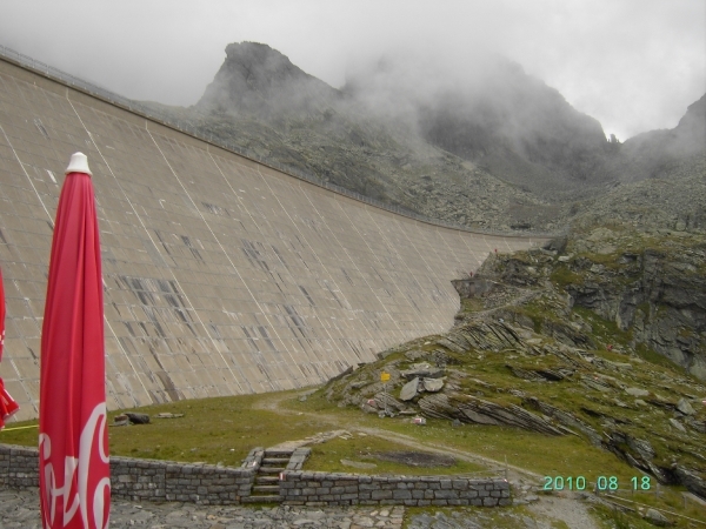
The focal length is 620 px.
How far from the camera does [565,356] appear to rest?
141ft

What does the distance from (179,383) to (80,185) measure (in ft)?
79.8

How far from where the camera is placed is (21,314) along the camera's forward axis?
1032 inches

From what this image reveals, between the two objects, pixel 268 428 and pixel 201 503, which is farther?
pixel 268 428

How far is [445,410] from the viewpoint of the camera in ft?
94.3

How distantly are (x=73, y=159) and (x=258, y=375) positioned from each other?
1162 inches

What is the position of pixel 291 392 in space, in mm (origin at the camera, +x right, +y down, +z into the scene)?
(-3679, 7603, 36938)

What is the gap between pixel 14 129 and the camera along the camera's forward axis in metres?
34.3

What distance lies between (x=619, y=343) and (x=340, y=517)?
62.4 m

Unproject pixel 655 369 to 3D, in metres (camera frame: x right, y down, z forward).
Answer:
(25.86, 8.99, 52.94)

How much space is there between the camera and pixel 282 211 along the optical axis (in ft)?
186

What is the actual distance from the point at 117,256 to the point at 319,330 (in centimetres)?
1695

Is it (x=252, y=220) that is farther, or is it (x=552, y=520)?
(x=252, y=220)

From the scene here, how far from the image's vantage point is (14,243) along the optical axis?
2852cm

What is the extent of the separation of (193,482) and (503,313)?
4826 cm

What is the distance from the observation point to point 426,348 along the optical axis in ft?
128

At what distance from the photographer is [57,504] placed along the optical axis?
7.29 meters

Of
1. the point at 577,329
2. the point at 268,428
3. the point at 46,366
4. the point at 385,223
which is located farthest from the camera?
the point at 385,223

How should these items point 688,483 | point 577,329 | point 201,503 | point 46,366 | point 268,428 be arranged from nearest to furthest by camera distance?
point 46,366, point 201,503, point 268,428, point 688,483, point 577,329

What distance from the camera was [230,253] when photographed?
1729 inches

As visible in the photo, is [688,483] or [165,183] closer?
[688,483]

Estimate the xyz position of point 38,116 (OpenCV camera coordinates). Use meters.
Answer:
(-18.73, -8.79, 36.91)

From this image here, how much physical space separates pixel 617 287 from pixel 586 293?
14.2ft
